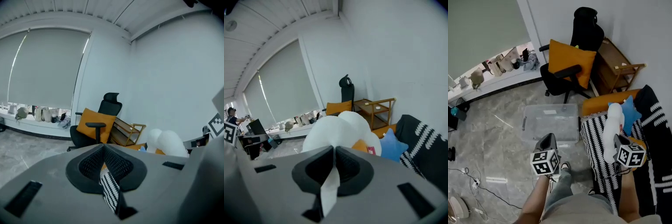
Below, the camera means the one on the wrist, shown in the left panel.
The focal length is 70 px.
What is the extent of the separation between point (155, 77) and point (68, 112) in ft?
5.698

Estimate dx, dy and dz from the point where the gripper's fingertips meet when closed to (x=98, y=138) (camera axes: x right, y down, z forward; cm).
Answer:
(-14.7, 26.0, 62.5)

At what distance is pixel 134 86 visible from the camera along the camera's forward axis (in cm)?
124.6

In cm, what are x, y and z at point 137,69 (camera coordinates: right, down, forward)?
(53.7, -85.1, 118.5)

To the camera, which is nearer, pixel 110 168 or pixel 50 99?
pixel 110 168

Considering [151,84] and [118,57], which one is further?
[118,57]

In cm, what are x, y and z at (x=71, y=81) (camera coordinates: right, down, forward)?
(-80.4, -62.9, 110.1)

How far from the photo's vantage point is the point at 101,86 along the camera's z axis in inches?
47.03

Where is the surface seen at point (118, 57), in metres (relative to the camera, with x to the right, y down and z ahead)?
(0.181, -1.166, 1.197)

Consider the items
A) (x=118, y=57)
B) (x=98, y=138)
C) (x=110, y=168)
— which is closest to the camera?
(x=110, y=168)

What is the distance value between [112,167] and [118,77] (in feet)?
4.811

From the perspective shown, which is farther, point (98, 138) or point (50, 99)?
point (50, 99)

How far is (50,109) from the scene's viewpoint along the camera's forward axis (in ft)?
3.113

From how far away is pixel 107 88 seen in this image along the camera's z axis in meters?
1.258

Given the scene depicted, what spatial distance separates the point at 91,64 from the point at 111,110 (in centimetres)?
92.5

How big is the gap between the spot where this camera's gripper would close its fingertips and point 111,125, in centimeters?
74.2

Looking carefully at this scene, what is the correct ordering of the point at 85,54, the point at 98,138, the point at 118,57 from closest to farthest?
the point at 98,138 < the point at 85,54 < the point at 118,57

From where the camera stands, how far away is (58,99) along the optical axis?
106.1 cm

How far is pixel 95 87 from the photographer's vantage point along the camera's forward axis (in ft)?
3.798

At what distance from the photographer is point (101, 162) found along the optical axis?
9.1 centimetres

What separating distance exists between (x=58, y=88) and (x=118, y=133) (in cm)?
145.9

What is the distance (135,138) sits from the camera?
1083mm

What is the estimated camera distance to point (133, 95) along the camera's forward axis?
4.099 feet

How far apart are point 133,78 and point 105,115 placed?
3.256 ft

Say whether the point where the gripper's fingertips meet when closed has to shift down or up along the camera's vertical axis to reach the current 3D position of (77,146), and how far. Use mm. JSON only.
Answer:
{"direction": "down", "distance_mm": 349}

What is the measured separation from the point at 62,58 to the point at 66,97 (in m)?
0.848

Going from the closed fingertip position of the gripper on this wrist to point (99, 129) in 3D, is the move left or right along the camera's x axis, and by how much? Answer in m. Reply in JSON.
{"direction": "left", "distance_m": 0.122}
